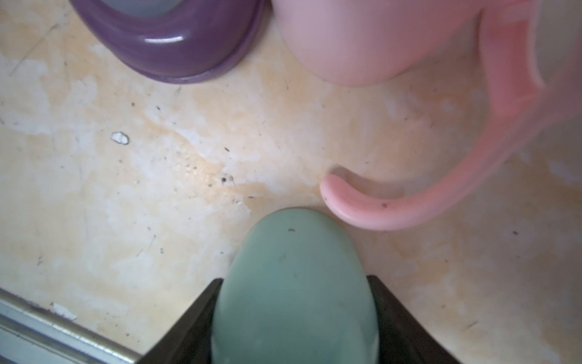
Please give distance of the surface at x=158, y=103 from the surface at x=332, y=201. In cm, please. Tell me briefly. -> The estimated distance from the surface at x=332, y=201 to the surface at x=158, y=103 is 8.3 centimeters.
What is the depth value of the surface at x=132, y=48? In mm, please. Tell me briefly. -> Seen from the camera, the surface at x=132, y=48 lies at a depth of 67 millimeters.
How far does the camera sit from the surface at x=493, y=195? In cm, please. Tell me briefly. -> The surface at x=493, y=195 is at a depth of 9.1 centimeters.
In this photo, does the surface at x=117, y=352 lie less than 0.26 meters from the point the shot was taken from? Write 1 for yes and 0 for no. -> 1
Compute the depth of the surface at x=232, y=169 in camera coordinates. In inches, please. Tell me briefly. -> Seen from the camera, the surface at x=232, y=169 lies at a depth of 3.6 inches.
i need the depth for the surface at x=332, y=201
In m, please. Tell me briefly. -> In this image, the depth of the surface at x=332, y=201 is roughly 0.078 meters.
